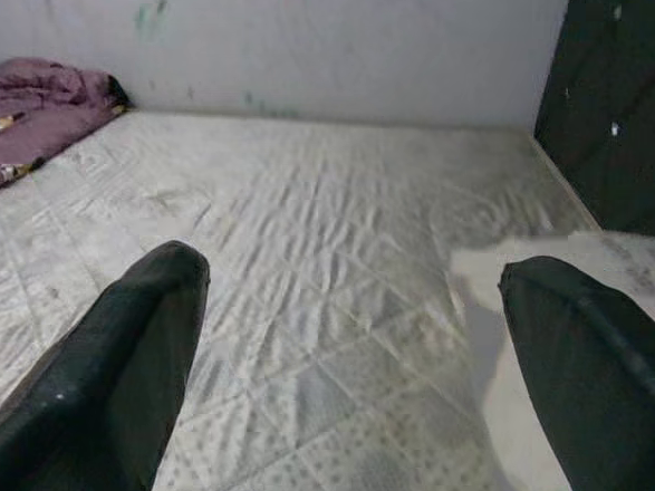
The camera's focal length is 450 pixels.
| which farther the spot at pixel (123, 95) vs the spot at pixel (331, 467) | the spot at pixel (123, 95) |
| the spot at pixel (319, 161) camera range | 44 inches |
| closer one (the spot at pixel (21, 392), the spot at pixel (392, 181)) | the spot at pixel (21, 392) |
| nearer the camera, the spot at pixel (165, 165) or the spot at pixel (337, 316) | the spot at pixel (337, 316) |
| the spot at pixel (165, 165) / the spot at pixel (337, 316) distance | 26 inches |
